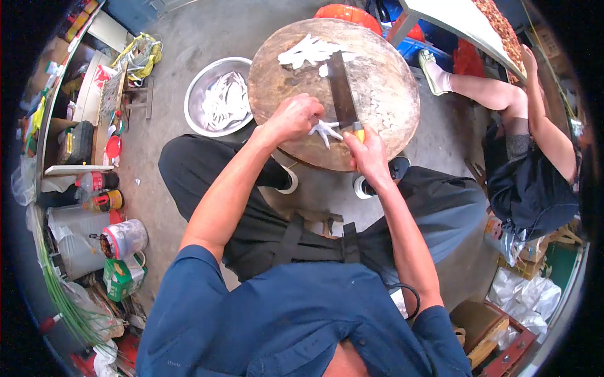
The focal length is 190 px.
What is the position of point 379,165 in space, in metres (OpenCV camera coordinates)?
(0.139, -0.050, 0.318)

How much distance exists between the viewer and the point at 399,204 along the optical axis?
12.06 inches

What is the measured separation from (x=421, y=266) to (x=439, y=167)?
73.7 centimetres

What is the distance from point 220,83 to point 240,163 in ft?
2.096

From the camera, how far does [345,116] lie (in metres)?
0.389

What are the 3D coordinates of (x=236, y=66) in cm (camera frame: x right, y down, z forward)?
(-28.6, -56.5, 68.7)

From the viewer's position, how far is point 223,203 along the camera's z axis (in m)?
0.285

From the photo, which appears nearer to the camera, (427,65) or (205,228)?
(205,228)

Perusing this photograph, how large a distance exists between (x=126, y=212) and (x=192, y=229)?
963 mm

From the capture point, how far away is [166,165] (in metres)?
0.286

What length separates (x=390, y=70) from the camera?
419 millimetres

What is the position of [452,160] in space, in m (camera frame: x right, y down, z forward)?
(0.801, -0.173, 0.779)

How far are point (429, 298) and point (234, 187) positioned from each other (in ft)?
1.249

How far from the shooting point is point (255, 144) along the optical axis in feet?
1.001

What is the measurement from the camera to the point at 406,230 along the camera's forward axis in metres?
0.293

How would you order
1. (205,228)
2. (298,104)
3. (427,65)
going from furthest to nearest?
(427,65) → (298,104) → (205,228)

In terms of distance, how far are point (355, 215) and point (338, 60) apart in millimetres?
602

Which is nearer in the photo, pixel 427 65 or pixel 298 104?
pixel 298 104

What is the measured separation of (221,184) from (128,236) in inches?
30.91

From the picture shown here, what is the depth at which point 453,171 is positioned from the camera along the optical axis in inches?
30.73

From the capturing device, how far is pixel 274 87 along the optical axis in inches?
16.35

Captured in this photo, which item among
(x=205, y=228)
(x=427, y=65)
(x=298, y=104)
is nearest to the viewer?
(x=205, y=228)
